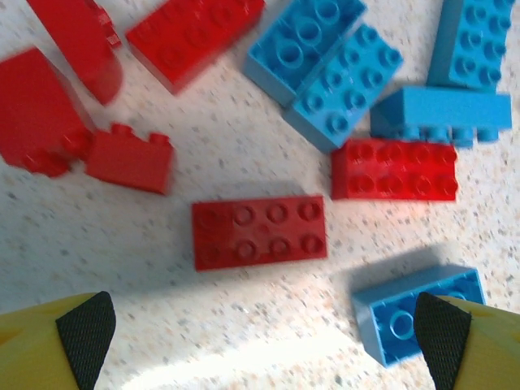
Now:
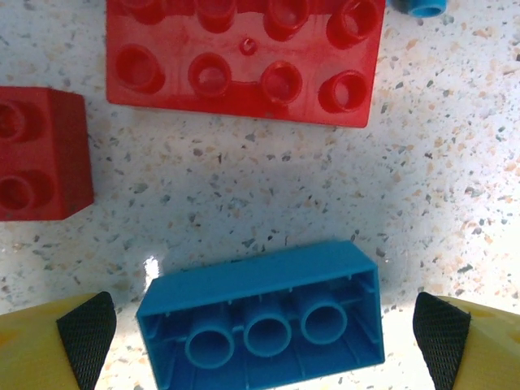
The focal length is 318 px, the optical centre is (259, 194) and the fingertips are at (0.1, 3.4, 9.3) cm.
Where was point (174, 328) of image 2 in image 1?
[384, 314]
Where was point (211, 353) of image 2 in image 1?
[400, 330]
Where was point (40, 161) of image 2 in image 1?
[317, 230]
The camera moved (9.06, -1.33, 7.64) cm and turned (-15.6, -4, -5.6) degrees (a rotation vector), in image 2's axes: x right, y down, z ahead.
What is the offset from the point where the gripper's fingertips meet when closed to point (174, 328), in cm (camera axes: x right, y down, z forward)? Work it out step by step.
Same point in image 1: (384, 314)
Lens distortion: small
Corrected for the turn = (384, 314) rotated by (15.6, 4, 5.6) degrees = (393, 236)
Parallax in x = 393 − 174 = 219 px
Pixels from centre = 393 − 259 = 134 px
Depth = (focal length × move right − pixels from centre × move ahead) / parallax = (318 × 9.06 − 134 × 7.64) / 219 = (2881.08 − 1023.76) / 219 = 1857.32 / 219 = 8.5 cm
Right of the camera = (x − centre x) × depth / focal length = (174 − 259) × 8.5 / 318 = -2.3 cm
Down from the camera = (y − centre y) × depth / focal length = (328 − 194) × 8.5 / 318 = 3.6 cm
Offset = (right, down, depth) − fingertips = (-2.3, 3.6, 8.5) − (0.1, 3.4, 9.3) = (-2.4, 0.2, -0.8) cm
Would closing now pinch that exact spot? maybe
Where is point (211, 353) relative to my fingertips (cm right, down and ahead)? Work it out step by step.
Same point in image 1: (400, 330)
Lens distortion: small
Corrected for the turn = (400, 330) rotated by (15.6, 4, 5.6) degrees = (406, 252)
Parallax in x = 406 − 211 = 195 px
Pixels from centre = 406 − 259 = 147 px
Depth = (focal length × move right − pixels from centre × move ahead) / parallax = (318 × 9.06 − 147 × 7.64) / 195 = (2881.08 − 1123.08) / 195 = 1758 / 195 = 9.0 cm
Right of the camera = (x − centre x) × depth / focal length = (211 − 259) × 9.0 / 318 = -1.4 cm
Down from the camera = (y − centre y) × depth / focal length = (353 − 194) × 9.0 / 318 = 4.5 cm
Offset = (right, down, depth) − fingertips = (-1.4, 4.5, 9.0) − (0.1, 3.4, 9.3) = (-1.5, 1.1, -0.3) cm
Would closing now pinch that exact spot? yes
